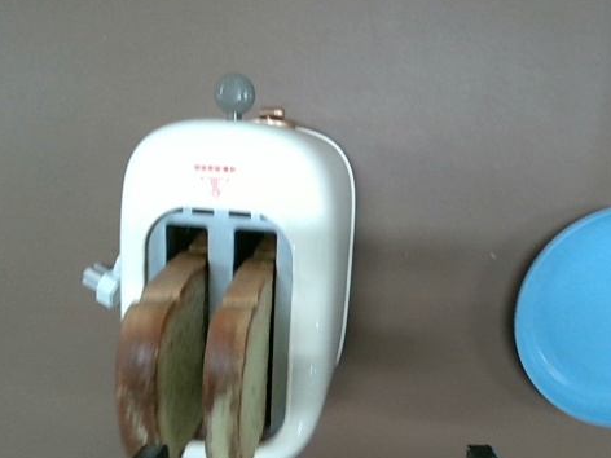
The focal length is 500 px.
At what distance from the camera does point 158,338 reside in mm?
242

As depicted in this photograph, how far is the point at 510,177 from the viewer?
0.421m

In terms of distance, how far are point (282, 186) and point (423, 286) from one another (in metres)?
0.210

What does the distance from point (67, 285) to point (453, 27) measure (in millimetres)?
421

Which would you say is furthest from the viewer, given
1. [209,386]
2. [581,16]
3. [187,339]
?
[581,16]

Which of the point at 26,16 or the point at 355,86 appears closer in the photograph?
the point at 355,86

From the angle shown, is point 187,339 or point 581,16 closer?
point 187,339

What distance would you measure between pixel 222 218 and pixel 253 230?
0.065ft

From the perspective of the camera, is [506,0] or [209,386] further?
[506,0]

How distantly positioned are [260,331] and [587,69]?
34.2 centimetres

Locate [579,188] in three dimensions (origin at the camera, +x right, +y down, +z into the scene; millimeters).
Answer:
(234, -35, 412)

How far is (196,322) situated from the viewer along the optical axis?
29.5 cm

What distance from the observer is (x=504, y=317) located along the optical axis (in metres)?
0.437

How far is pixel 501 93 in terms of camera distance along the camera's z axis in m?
0.414

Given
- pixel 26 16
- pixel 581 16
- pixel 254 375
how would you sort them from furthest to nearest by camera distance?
pixel 26 16
pixel 581 16
pixel 254 375

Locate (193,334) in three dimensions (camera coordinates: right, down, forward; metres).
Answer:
(-0.064, 0.061, 0.291)

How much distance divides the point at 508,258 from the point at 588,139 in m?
0.119

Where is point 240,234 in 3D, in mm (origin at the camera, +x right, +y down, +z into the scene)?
(-39, 4, 306)

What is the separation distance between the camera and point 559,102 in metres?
0.407

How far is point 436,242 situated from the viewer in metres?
0.438

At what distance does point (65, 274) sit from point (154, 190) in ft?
0.837

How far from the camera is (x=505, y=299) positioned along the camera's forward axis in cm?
43.5

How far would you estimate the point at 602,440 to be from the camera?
1.433ft
